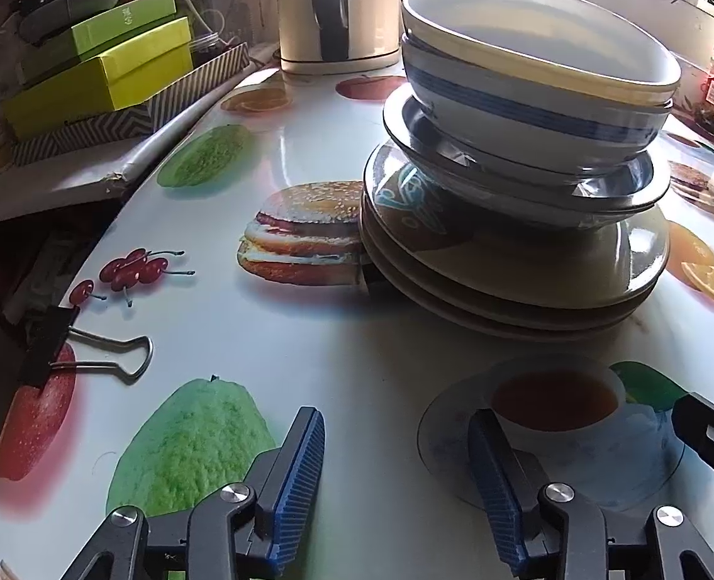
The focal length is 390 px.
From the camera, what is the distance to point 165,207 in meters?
0.23

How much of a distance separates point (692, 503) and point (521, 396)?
0.09 m

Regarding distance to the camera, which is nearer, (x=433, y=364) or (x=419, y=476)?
(x=419, y=476)

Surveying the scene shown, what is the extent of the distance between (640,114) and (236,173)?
228 mm

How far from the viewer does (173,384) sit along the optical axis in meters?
0.14

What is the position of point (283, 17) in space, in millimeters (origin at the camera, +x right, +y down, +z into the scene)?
(-91, -313, 359)

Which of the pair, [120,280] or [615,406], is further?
[120,280]

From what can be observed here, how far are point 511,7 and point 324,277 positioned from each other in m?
0.16

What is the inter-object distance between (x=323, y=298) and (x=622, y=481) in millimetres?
140

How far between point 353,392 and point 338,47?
0.37m

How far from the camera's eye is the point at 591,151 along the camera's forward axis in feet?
0.33

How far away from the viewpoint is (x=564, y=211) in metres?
0.11

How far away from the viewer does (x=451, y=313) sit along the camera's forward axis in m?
0.14

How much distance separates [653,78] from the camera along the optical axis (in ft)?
0.34

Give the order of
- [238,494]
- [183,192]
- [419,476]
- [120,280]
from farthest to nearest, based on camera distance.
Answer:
[183,192]
[120,280]
[419,476]
[238,494]

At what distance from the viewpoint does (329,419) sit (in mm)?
128

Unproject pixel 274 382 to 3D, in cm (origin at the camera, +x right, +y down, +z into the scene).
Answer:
(-3.1, 3.4, 14.0)

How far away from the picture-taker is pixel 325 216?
0.20 metres

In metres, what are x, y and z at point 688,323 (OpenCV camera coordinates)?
(0.164, 0.013, 0.140)

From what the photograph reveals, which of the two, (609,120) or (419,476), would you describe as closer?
(609,120)

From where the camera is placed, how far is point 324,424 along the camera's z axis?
125mm

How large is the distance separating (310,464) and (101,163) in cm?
35.6

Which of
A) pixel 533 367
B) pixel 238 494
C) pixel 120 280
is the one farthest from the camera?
pixel 120 280
